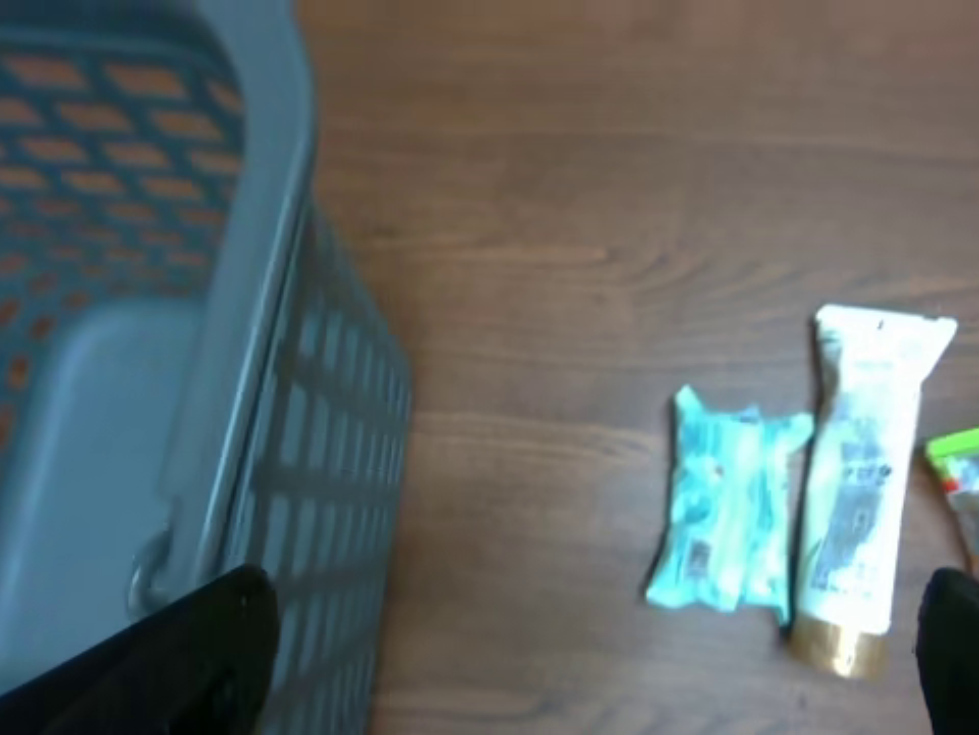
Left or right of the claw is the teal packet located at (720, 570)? Right
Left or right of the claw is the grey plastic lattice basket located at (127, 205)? Left
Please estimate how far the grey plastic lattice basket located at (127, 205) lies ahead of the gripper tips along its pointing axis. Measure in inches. About 9 in
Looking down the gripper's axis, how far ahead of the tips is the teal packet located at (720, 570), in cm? About 21 cm
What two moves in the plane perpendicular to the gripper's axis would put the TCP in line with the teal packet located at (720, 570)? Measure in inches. 3 in right / 8 in down
